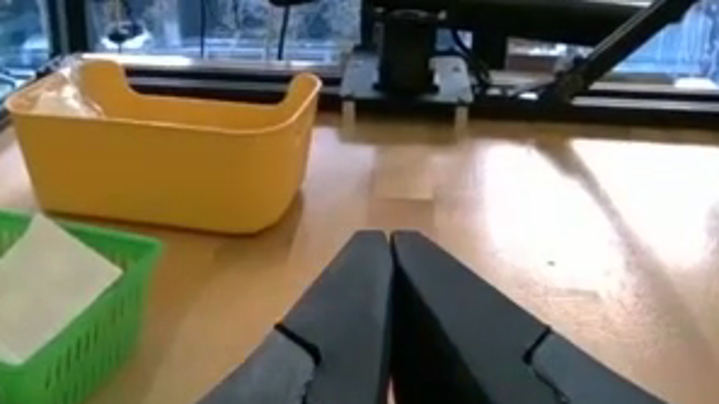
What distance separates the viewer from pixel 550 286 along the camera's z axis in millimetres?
479

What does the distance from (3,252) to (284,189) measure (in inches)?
7.04

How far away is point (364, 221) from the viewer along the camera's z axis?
54.9cm

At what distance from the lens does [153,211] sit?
1.680 feet

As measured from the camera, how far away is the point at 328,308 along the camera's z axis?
0.081 metres

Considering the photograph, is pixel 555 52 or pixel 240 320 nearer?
pixel 240 320

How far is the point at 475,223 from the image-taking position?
21.74 inches

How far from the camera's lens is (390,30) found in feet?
2.402

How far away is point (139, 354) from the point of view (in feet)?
1.317

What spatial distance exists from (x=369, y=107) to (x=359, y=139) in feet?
0.219

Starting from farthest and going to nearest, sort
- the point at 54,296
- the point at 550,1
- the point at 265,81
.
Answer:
the point at 550,1 > the point at 265,81 > the point at 54,296

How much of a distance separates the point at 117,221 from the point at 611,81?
1.710ft

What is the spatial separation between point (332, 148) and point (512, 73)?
0.236 metres

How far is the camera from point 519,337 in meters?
0.075

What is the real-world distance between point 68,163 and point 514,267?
29.4 centimetres

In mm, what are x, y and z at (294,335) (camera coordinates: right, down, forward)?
(-6, 12, 74)

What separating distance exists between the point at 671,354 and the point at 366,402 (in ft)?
1.313

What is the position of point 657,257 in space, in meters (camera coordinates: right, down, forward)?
(0.190, 0.034, 0.520)

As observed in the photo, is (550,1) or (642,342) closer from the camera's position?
(642,342)

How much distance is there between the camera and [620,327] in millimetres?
446

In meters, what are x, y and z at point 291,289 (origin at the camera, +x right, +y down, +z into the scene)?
(-0.041, 0.050, 0.466)

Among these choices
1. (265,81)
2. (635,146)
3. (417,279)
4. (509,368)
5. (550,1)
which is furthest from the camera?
(550,1)
